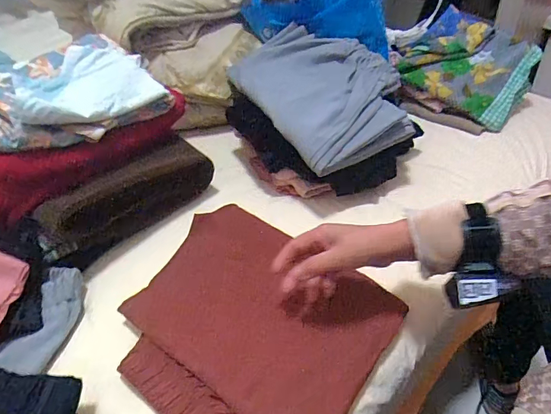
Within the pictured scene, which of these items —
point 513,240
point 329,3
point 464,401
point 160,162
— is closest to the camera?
point 513,240

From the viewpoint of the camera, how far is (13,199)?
0.51 m

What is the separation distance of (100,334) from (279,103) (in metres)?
0.39

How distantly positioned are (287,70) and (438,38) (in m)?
0.36

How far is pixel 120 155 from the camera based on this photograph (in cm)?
55.3

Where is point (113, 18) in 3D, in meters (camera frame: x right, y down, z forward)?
(-0.262, -0.306, 0.684)

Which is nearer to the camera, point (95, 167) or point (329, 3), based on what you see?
point (95, 167)

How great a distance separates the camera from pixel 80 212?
0.55 metres

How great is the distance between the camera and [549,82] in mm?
1219

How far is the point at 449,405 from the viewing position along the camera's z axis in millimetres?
809

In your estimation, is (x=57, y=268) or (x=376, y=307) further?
(x=57, y=268)

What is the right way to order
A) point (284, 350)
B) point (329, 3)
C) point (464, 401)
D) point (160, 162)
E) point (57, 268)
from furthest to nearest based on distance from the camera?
point (464, 401)
point (329, 3)
point (160, 162)
point (57, 268)
point (284, 350)

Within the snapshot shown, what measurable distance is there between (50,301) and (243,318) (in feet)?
0.76

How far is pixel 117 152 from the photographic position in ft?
1.80

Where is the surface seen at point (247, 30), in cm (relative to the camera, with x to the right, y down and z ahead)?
(-5.2, -33.5, 78.1)

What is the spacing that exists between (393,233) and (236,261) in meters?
0.23

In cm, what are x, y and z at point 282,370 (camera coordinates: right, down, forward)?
(0.8, 17.8, 43.9)

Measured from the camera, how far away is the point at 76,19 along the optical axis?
935mm

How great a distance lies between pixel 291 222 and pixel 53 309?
13.22 inches

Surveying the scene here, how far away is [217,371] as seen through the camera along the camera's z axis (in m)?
0.44

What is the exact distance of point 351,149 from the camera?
1.824 feet

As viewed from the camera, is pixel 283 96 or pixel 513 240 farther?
pixel 283 96

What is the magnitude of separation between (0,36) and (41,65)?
46.24 inches
